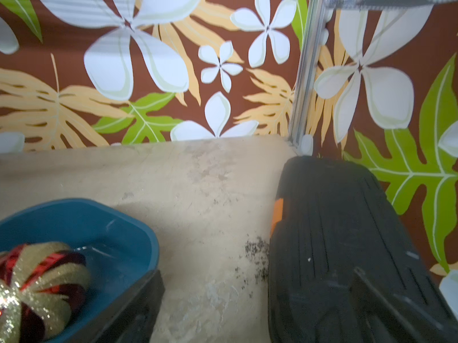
Is the black case at 331,222 leftwards compared to the claw?

No

Tell me the distance between the camera and the black case at 331,222. No need to be exact. Say it as you would aloud.

Two hundred four millimetres

